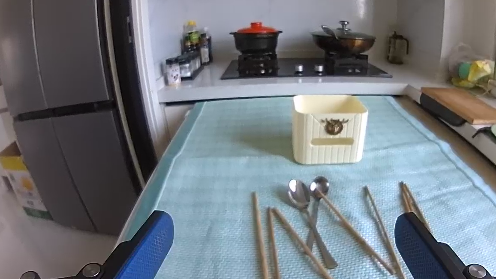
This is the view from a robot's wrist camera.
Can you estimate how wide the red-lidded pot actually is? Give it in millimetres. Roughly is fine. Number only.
202
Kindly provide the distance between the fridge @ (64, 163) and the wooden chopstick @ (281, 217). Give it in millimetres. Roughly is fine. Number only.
1237
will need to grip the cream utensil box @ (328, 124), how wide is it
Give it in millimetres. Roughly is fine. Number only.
161
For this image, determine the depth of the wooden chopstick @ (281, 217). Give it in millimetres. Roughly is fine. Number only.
449
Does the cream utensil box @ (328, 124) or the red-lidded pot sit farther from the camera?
red-lidded pot
